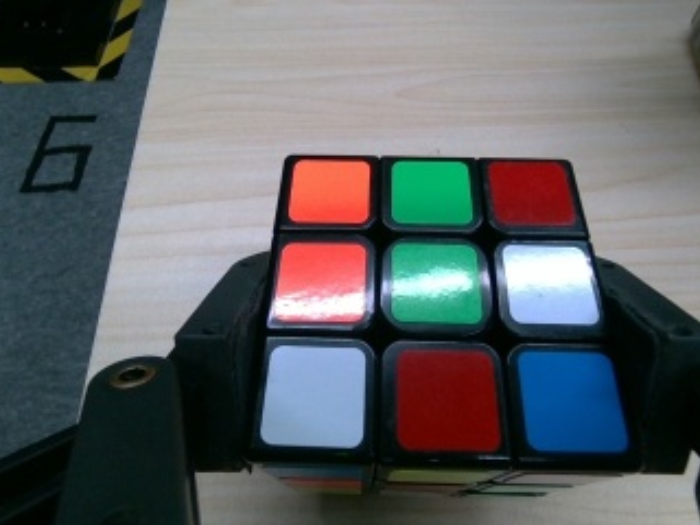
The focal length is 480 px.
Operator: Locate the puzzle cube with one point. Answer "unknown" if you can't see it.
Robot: (432, 307)
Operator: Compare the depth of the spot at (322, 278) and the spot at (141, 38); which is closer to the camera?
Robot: spot at (322, 278)
